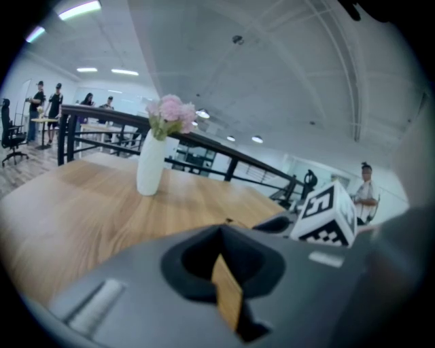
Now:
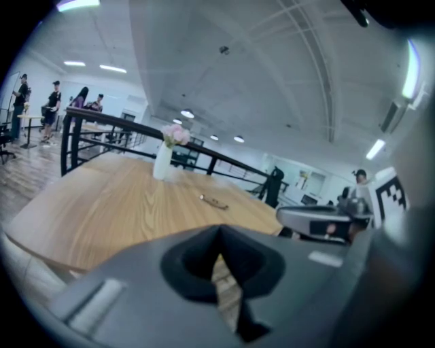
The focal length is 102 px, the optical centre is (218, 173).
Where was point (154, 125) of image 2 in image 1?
hidden
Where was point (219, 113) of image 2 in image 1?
[235, 113]
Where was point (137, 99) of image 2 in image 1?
[151, 101]
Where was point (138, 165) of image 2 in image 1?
[125, 169]
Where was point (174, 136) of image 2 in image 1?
[163, 115]
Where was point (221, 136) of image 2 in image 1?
[239, 137]
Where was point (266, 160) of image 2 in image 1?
[287, 162]
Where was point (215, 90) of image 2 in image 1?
[231, 87]
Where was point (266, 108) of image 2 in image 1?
[286, 104]
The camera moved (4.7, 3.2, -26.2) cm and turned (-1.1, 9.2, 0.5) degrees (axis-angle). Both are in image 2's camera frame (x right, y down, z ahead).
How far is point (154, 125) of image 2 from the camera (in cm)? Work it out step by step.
In image 1: hidden, so can't triangulate
Estimated depth: about 510.4 cm
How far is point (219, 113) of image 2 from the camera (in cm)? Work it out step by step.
In image 1: (235, 113)
Lens distortion: too large to triangulate
Estimated depth: about 459.8 cm
